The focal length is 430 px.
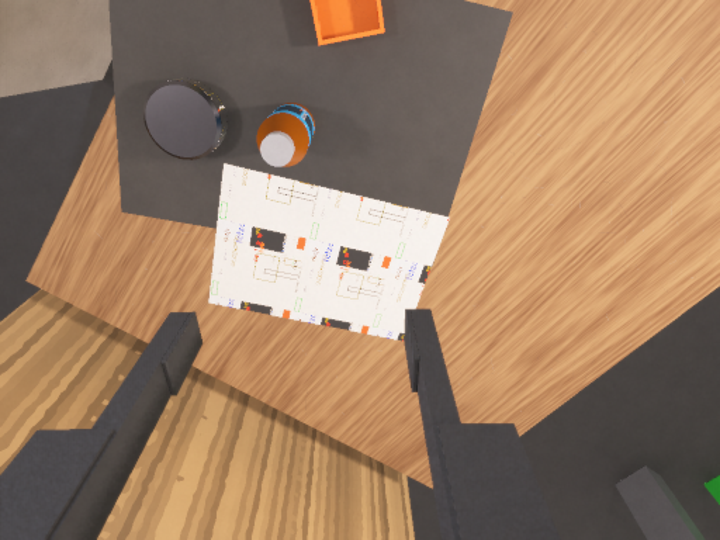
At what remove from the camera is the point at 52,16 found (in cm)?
89.2

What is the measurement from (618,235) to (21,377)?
858 mm

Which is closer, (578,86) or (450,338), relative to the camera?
(578,86)

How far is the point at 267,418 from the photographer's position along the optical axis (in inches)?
33.52

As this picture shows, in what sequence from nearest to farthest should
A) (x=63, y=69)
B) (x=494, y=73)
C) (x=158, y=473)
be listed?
1. (x=494, y=73)
2. (x=158, y=473)
3. (x=63, y=69)

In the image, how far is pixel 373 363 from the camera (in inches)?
27.25

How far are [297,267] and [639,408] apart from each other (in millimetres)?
1993

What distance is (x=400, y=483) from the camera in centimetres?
95.7

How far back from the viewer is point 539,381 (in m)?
0.717

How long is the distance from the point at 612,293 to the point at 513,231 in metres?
0.191

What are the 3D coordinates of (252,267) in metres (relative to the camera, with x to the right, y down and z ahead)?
(-0.150, -0.003, 0.605)

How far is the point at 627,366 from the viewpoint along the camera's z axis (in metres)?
1.825

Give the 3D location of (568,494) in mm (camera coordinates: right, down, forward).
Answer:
(1072, 1152, 2226)

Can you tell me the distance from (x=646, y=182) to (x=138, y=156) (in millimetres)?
640

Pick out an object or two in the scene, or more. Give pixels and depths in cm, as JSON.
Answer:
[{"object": "can", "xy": [184, 118], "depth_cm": 47.7}, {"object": "bottle", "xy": [286, 135], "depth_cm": 40.3}]

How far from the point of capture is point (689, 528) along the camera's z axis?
1.868 metres

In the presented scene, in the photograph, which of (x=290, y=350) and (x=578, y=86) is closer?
(x=578, y=86)

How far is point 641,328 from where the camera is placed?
2.194 ft
